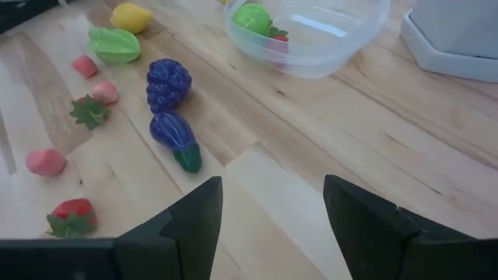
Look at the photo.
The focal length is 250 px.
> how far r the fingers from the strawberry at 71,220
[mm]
200
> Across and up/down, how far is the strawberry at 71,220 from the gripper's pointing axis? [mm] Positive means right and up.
[-163, -83]
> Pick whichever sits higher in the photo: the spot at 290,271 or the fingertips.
the fingertips
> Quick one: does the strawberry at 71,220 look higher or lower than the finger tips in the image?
lower
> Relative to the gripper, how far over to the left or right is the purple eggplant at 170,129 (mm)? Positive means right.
-88
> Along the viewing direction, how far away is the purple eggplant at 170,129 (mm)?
245
